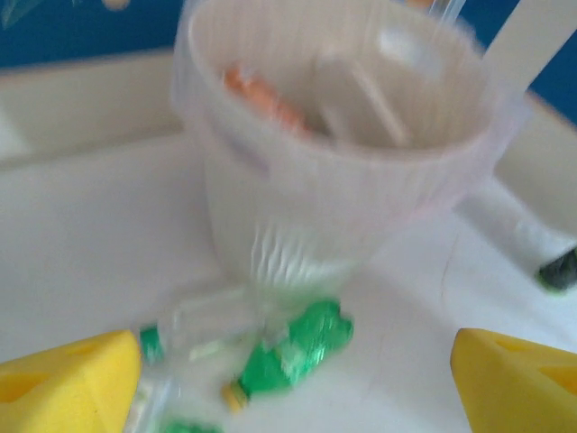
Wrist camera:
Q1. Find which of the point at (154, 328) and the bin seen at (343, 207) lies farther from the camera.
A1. The point at (154, 328).

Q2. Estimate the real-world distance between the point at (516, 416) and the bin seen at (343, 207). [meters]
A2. 0.191m.

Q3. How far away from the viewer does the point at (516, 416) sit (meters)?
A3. 0.069m.

